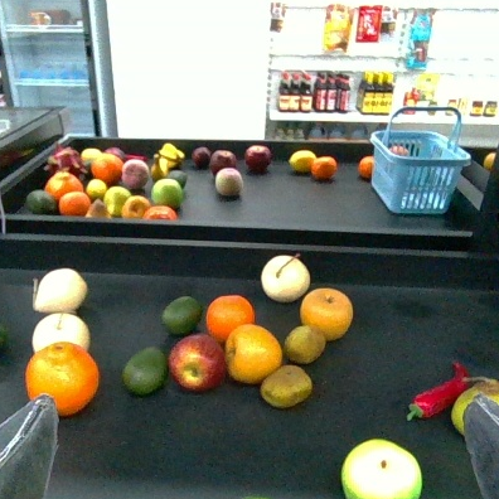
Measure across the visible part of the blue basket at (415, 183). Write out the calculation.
Actual span ≈ 26.5 cm
Opposite edges: (374, 160), (469, 160)
Apparent span = 469 - 374 = 95 px
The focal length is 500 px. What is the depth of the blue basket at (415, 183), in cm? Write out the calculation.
Depth = focal length × actual span / apparent span = 500 × 26.5 / 95 = 139.5 cm
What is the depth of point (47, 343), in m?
0.73
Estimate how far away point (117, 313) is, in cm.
91.1
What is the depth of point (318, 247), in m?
1.01
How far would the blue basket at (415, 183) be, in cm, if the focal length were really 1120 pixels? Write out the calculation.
Depth = focal length × actual span / apparent span = 1120 × 26.5 / 95 = 312.4 cm
